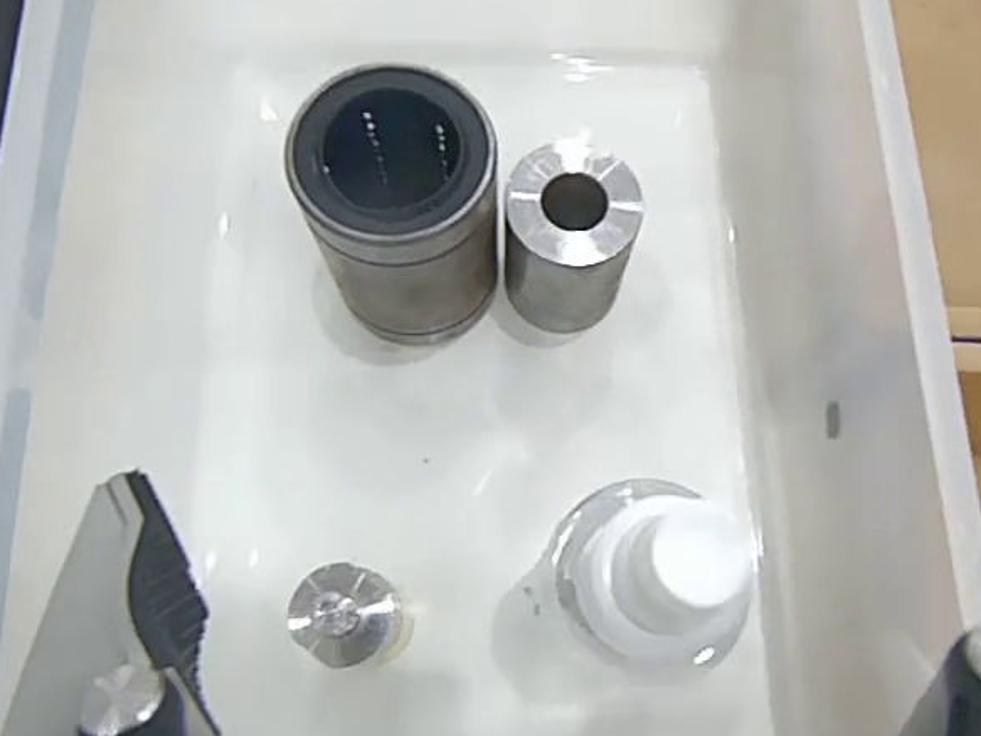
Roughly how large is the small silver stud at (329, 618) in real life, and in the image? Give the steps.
Physical size: about 2.6 cm
Edge pixels: (288, 629), (400, 601)
Size in the image = sqrt((400 - 288)^2 + (629 - 601)^2) = 115 px
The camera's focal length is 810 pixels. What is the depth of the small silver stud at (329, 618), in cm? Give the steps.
Distance = focal length * physical size / size in the image = 810 * 2.6 / 115 = 18.3 cm
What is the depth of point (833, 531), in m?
0.210
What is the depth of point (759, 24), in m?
0.257
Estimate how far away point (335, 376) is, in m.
0.253
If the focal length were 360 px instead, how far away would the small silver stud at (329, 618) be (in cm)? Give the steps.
Distance = focal length * physical size / size in the image = 360 * 2.6 / 115 = 8.1 cm
